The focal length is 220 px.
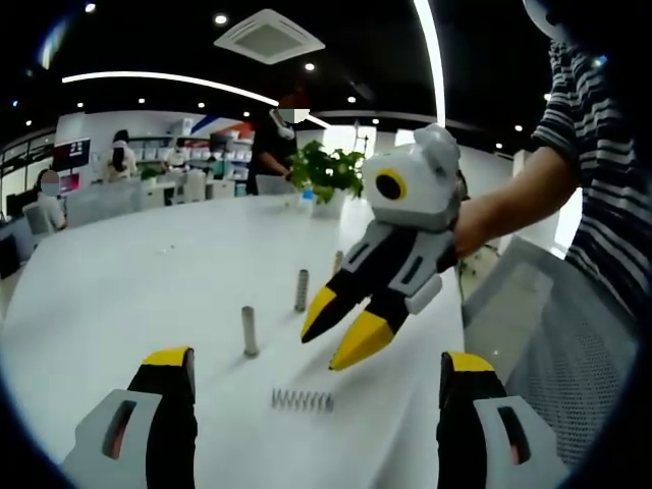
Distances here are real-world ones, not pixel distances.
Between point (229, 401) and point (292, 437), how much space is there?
0.061 m

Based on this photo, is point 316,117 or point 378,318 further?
point 316,117

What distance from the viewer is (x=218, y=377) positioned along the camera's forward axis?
158mm

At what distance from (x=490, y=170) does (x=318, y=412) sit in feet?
17.484

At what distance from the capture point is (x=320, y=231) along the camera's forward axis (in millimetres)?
675

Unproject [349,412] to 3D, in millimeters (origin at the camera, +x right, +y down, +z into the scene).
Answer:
(24, 135, 145)

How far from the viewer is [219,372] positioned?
16.5 cm

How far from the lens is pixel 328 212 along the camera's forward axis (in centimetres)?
88.6

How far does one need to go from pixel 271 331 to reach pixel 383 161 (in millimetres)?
210

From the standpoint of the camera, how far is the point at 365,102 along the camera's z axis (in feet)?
13.146

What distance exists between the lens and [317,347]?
0.219 meters

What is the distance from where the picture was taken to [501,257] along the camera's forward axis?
0.916 feet

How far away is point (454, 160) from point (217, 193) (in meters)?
3.226

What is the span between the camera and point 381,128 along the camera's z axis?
182.44 inches

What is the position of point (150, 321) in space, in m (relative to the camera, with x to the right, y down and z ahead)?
(-0.214, 0.085, 0.196)

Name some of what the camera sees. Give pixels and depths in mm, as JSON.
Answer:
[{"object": "spring", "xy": [302, 401], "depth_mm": 152}]

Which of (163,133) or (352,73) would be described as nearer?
(352,73)

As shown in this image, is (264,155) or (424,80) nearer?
(264,155)
